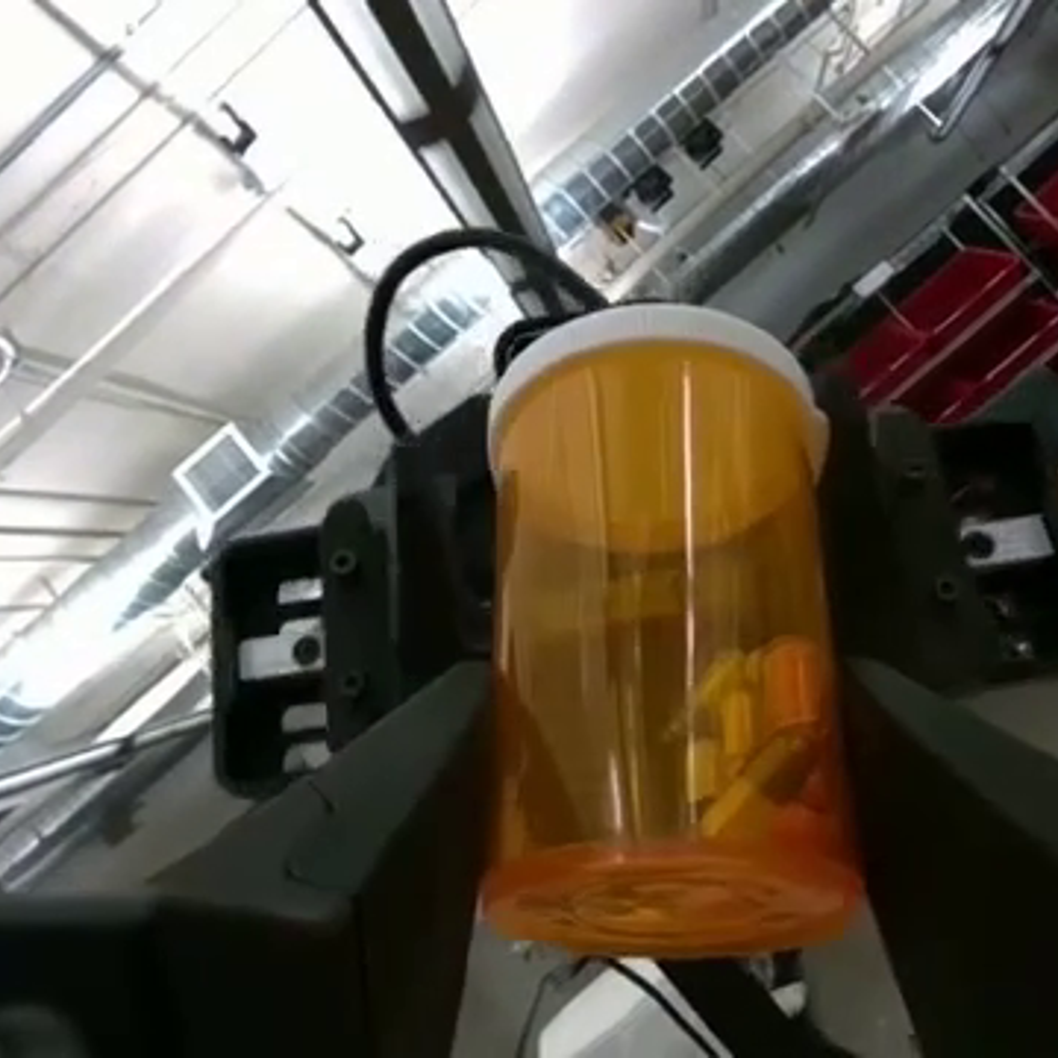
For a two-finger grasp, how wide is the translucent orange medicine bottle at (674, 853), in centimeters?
Around 3.6 cm.
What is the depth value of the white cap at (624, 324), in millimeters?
Around 110 mm.
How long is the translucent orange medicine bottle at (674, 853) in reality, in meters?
Around 0.072 m.
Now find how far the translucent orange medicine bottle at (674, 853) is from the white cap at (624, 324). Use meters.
Around 0.059 m.
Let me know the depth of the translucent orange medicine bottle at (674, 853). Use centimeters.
Around 8.4 cm.
